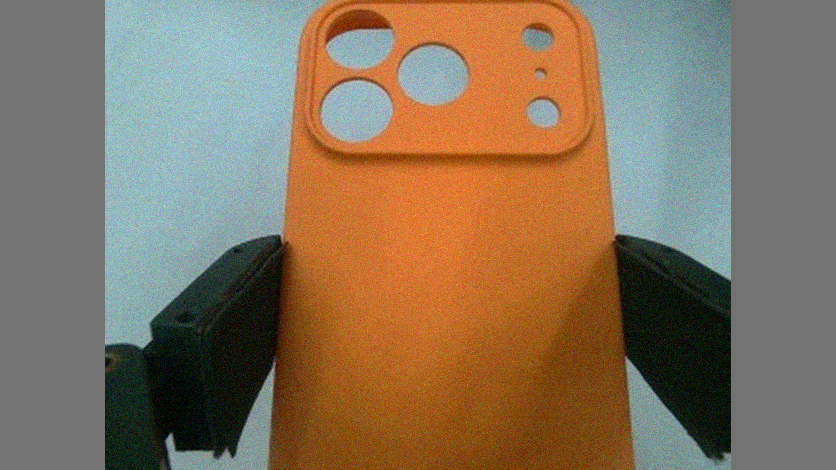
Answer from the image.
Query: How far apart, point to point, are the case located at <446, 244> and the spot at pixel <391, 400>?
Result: about 3.2 centimetres
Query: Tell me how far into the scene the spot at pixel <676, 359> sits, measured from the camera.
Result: about 7.0 centimetres
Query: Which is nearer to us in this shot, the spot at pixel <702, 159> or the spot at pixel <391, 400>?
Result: the spot at pixel <391, 400>
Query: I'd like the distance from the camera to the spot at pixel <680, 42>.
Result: about 24.3 centimetres
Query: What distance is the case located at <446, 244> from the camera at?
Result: about 8.6 centimetres
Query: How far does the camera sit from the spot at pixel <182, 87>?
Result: about 25.0 centimetres
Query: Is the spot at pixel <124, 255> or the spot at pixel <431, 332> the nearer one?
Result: the spot at pixel <431, 332>
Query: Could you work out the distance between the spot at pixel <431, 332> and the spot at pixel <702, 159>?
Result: about 19.4 centimetres
